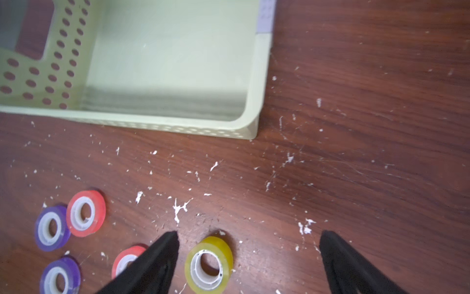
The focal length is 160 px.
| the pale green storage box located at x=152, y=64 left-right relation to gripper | Left. |
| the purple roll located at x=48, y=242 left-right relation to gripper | Left. |
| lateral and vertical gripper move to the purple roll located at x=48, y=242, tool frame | Left: 10.6 inches / down: 4.6 inches. |
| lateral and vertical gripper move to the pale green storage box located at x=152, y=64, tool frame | Left: 5.4 inches / up: 3.3 inches. |
